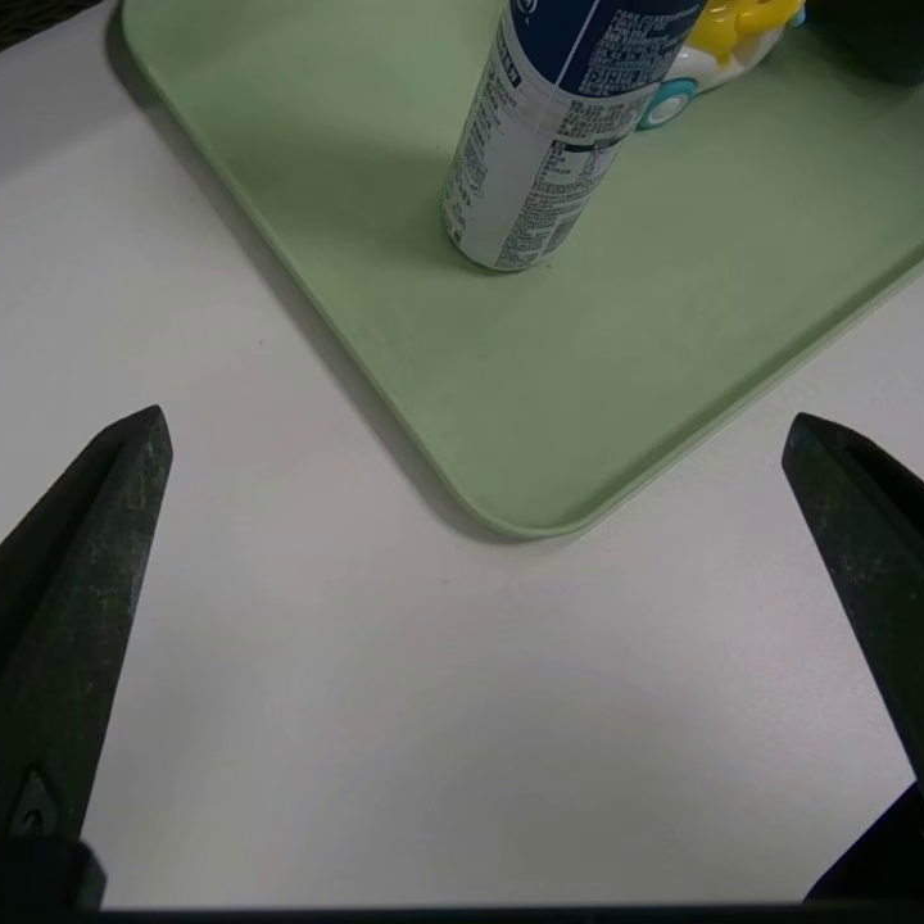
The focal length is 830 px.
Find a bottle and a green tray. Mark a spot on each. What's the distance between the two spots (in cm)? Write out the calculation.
Bottle: pixel (584, 53), depth ≈ 20.6 cm
Green tray: pixel (561, 370), depth ≈ 30.7 cm
Gap across the image ≈ 6.9 cm
Depth gap = 30.7 - 20.6 = 10.1 cm
Distance = sqrt(gap across the image^2 + depth gap^2) = sqrt(6.9^2 + 10.1^2) = 12.2 cm
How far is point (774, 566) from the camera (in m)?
0.301
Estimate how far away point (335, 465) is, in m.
0.287
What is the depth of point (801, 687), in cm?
29.1
